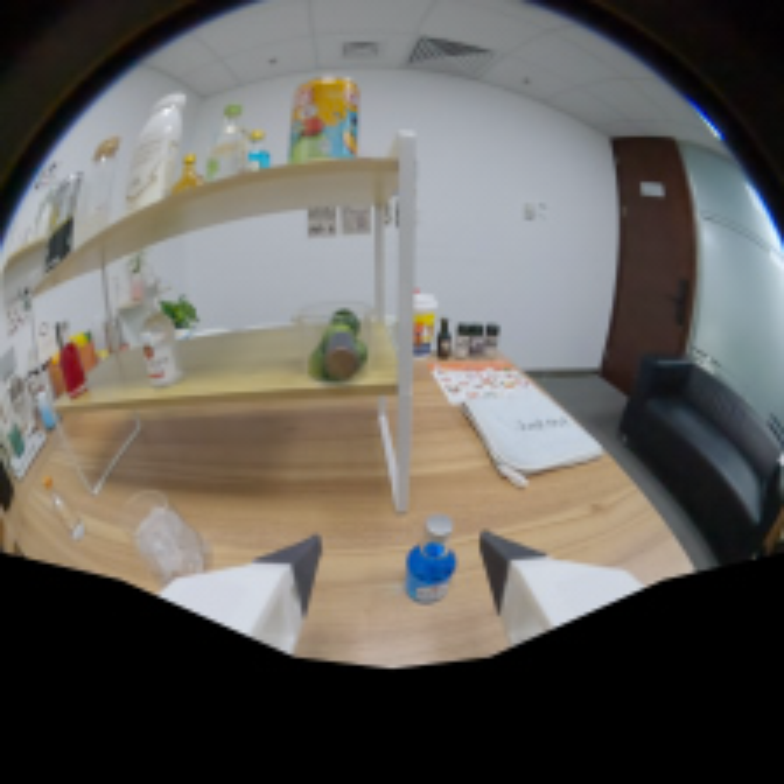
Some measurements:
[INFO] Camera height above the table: 11 inches
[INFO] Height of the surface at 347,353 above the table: 8 inches
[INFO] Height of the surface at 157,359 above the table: 7 inches
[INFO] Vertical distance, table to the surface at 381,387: 6 inches
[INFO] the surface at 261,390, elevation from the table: 6 inches
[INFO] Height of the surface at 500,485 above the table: 0 inches
